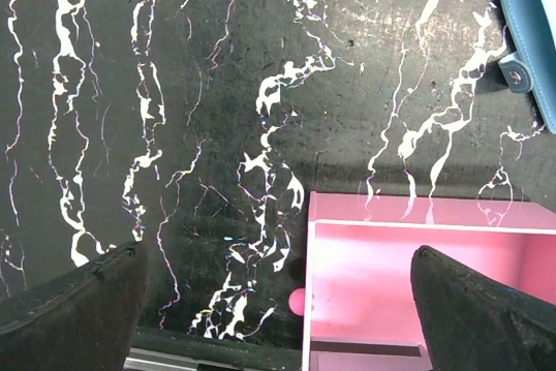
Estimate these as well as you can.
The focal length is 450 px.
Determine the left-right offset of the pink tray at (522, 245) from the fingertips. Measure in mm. right by 179
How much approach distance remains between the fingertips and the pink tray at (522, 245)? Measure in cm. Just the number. 10.4
